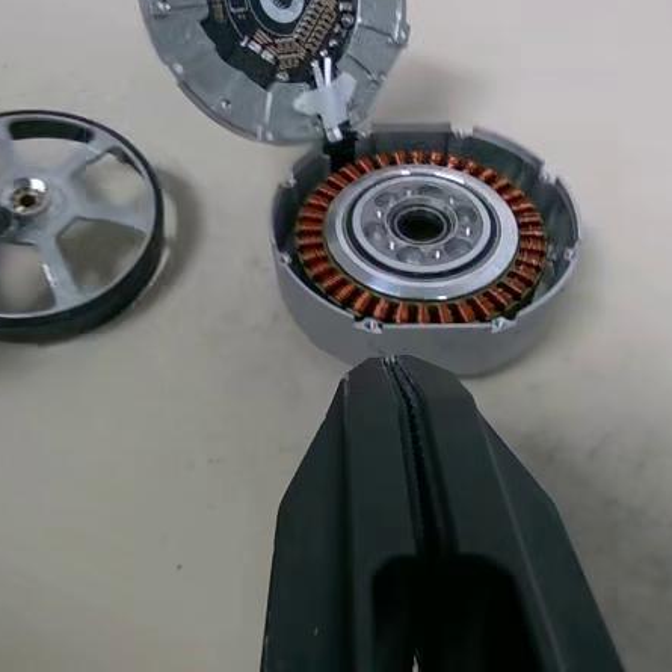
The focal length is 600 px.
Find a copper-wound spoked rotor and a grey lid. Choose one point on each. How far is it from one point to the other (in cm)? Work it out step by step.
Copper-wound spoked rotor: at (413, 237), depth ≈ 17.9 cm
Grey lid: at (275, 114), depth ≈ 18.8 cm
Offset in the image plane ≈ 5.8 cm
Depth offset = 18.8 − 17.9 = 0.9 cm
Total distance = √(offset in the image plane² + depth offset²) = √(5.8² + 0.9²) = 5.9 cm
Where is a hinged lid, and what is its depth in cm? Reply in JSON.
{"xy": [283, 38], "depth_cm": 18.8}
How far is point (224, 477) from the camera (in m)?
0.16
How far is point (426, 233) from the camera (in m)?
0.18
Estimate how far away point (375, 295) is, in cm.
16.9
